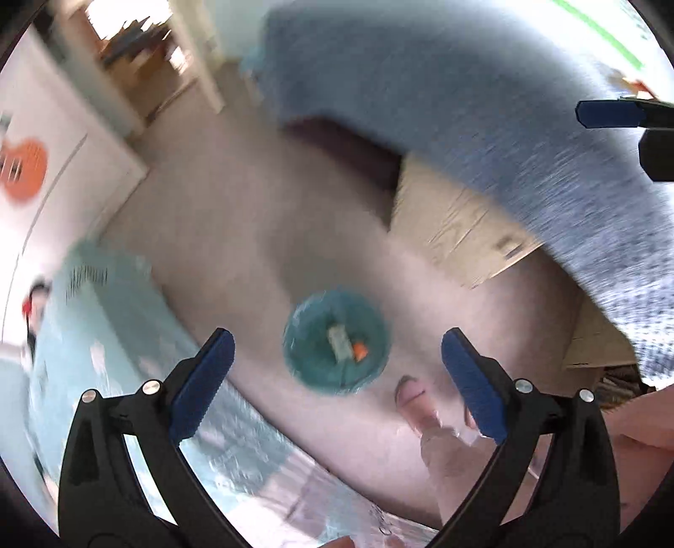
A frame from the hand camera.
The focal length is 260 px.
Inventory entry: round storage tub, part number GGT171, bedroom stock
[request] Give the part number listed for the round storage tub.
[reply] GGT171
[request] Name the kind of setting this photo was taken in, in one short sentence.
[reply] It looks like a room in a home, with a pale floor.
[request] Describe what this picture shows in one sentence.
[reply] A gripper with two dark blue-padded fingers is held above a round teal container with a couple of small items in it, on a pale floor between fabric-covered furniture, with cardboard boxes and a person's foot nearby.
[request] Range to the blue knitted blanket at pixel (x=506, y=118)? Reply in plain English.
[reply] Somewhere near 0.191 m.
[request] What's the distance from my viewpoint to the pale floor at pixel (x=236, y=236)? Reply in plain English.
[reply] Looks like 0.922 m.
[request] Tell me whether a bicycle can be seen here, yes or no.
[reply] No, there isn't one.
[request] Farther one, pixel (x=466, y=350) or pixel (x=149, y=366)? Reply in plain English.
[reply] It's pixel (x=149, y=366).
